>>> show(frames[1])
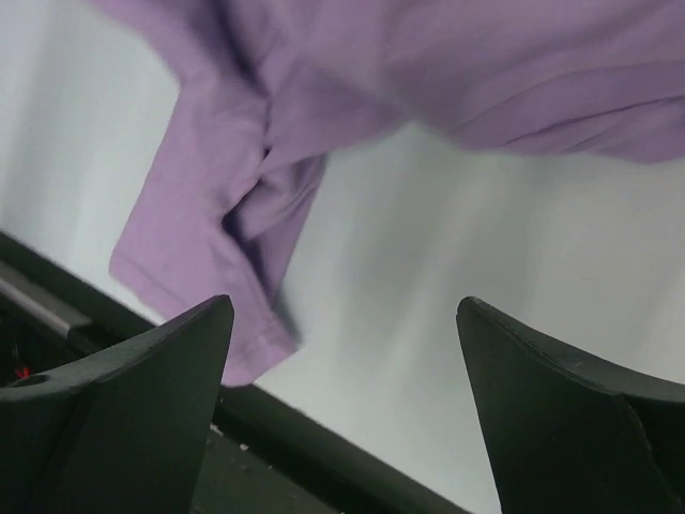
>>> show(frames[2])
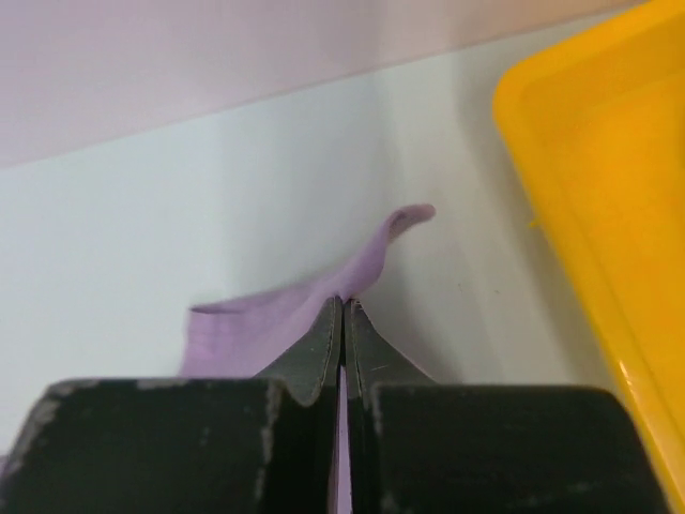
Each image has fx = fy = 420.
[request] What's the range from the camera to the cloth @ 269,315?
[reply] 10.4 in
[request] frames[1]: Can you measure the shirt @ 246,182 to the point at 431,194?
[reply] 4.5 in
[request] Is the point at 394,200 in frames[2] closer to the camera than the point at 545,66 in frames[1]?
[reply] no
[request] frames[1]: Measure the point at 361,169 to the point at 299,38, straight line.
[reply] 3.3 in
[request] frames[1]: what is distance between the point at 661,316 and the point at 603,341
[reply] 1.0 in
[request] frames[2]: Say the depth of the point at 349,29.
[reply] 8.8 in
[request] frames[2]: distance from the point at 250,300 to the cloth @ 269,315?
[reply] 0.6 in
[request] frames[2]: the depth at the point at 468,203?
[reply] 9.6 in
